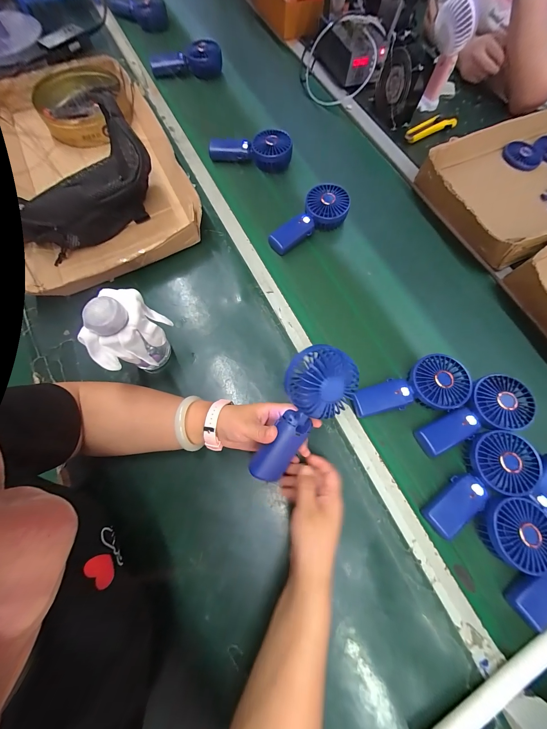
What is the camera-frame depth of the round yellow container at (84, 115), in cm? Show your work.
Opposite edges: (33, 105), (132, 105)
Physical size parallel to the image plane: about 22.5 cm
Size in pixels = 132 - 33 = 99 px
Focal length: about 260 px
Depth = focal length * physical size / size in pixels = 260 * 22.5 / 99 = 59.1 cm
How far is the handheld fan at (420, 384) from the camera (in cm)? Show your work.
Opposite edges: (353, 395), (473, 384)
Physical size parallel to the image plane: about 19.7 cm
Size in pixels = sqrt((473 - 353)^2 + (395 - 384)^2) = 121 px
Depth = focal length * physical size / size in pixels = 260 * 19.7 / 121 = 42.3 cm
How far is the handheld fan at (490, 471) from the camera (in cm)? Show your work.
Opposite edges: (422, 514), (534, 448)
Physical size parallel to the image plane: about 18.9 cm
Size in pixels = sqrt((534 - 422)^2 + (514 - 448)^2) = 130 px
Depth = focal length * physical size / size in pixels = 260 * 18.9 / 130 = 37.8 cm
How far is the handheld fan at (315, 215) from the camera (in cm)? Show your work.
Opposite edges: (342, 187), (280, 255)
Physical size parallel to the image plane: about 18.7 cm
Size in pixels = sqrt((342 - 280)^2 + (255 - 187)^2) = 92 px
Depth = focal length * physical size / size in pixels = 260 * 18.7 / 92 = 52.8 cm
